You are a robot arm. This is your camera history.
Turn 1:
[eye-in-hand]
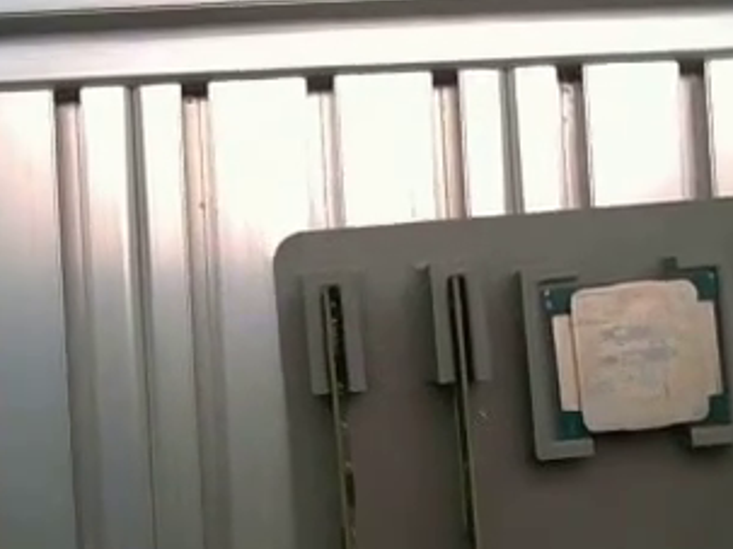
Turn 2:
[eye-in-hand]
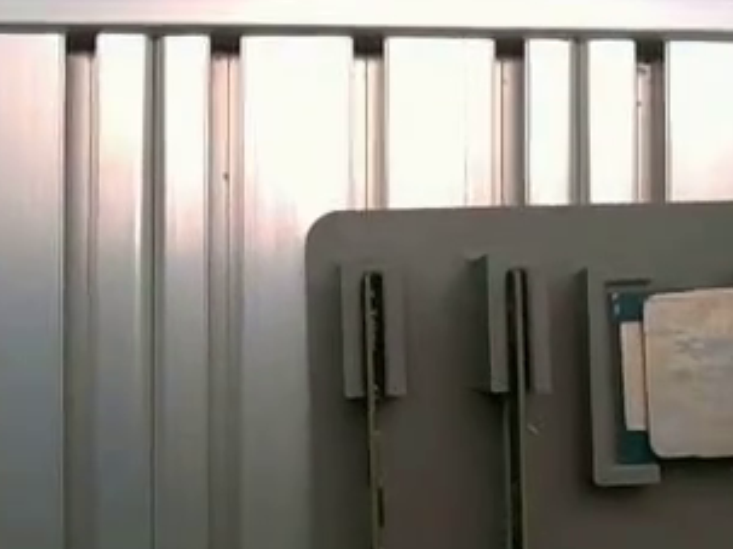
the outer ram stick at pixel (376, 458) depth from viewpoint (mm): 246
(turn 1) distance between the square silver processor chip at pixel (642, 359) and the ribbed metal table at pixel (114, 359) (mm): 162
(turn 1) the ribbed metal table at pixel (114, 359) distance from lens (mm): 298
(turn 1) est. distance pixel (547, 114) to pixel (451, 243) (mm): 54
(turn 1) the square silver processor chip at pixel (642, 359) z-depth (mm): 283
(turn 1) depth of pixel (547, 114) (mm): 312
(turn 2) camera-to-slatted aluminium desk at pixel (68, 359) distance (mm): 262
